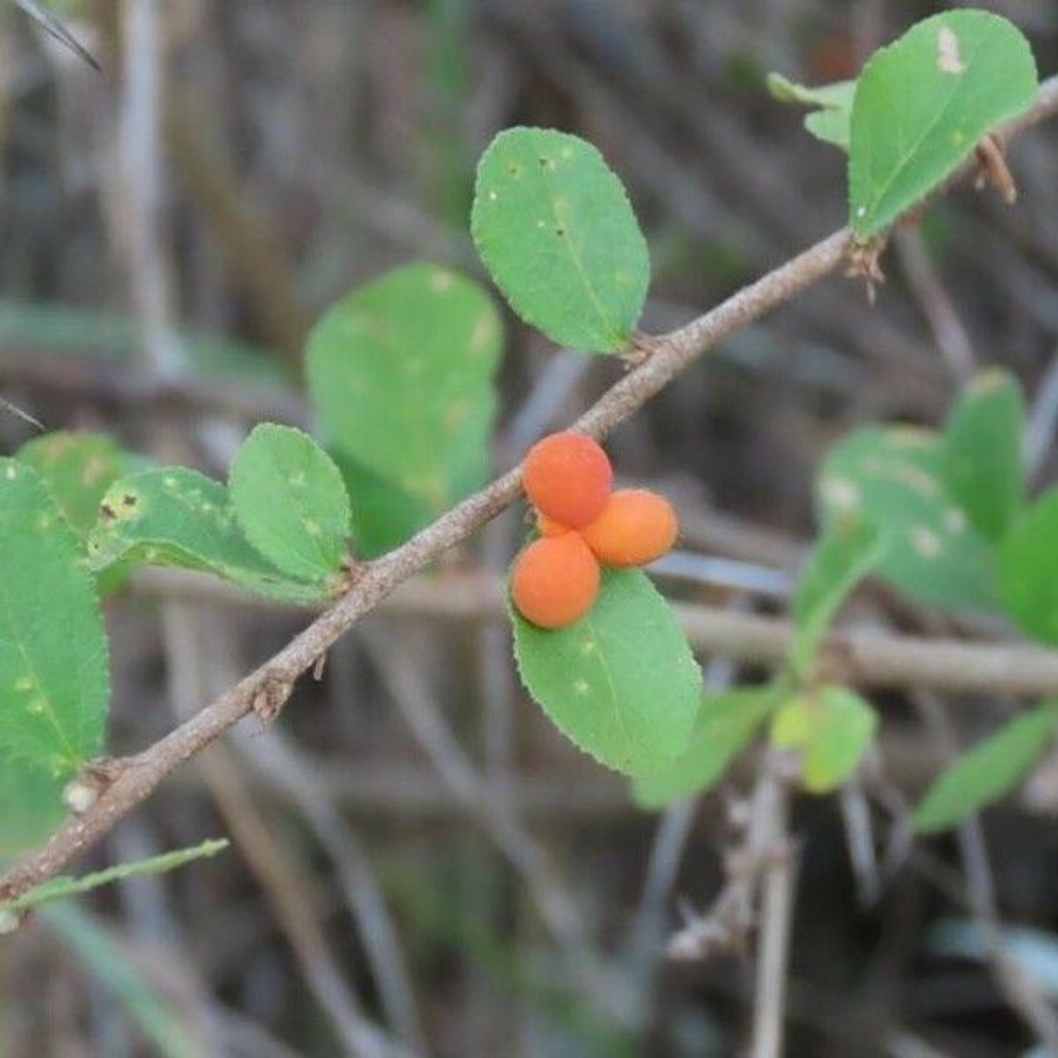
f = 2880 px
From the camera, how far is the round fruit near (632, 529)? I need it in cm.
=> About 20.0 cm.
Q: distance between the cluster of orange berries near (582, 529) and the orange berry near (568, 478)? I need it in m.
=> About 0.005 m.
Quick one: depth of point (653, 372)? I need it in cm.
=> About 20.9 cm.
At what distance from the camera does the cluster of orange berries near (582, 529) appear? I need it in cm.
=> About 20.1 cm.
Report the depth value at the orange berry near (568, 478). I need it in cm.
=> About 19.8 cm.
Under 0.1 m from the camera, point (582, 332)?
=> No.
